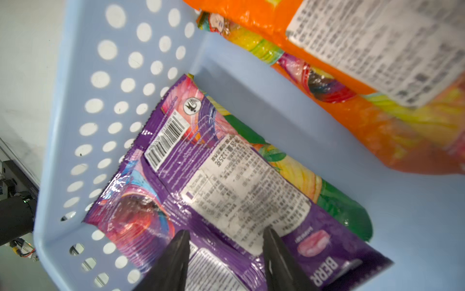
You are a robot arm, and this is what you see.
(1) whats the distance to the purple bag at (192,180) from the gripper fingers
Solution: I estimate 3.8 cm.
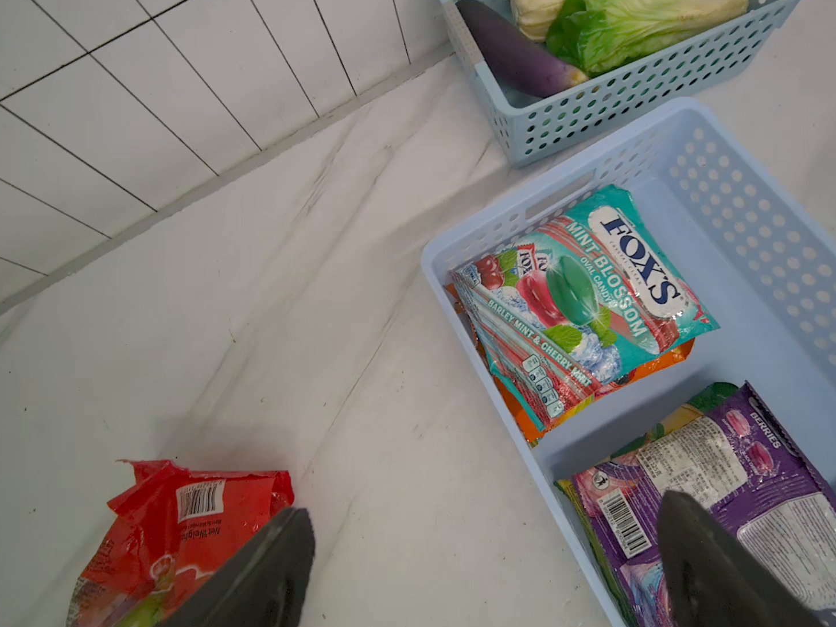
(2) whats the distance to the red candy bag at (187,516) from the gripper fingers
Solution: I estimate 28.4 cm.
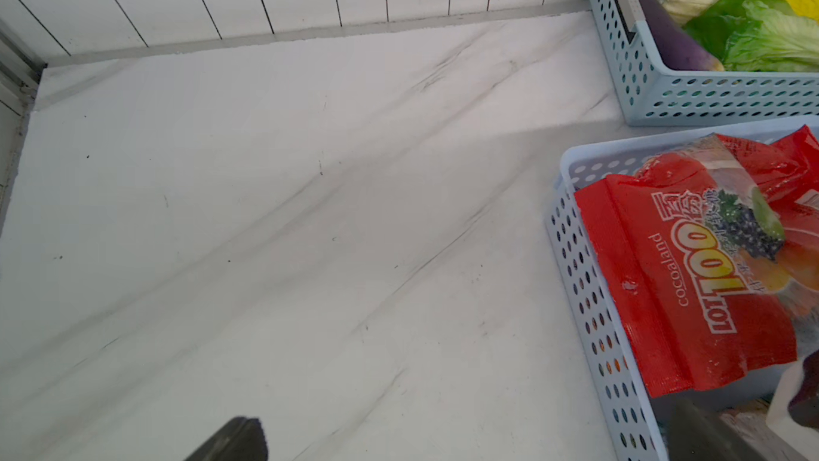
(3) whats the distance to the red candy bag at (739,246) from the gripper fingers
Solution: I estimate 22.4 cm.
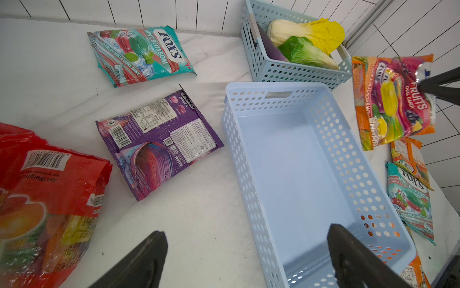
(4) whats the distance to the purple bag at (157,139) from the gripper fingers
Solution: I estimate 21.4 cm.
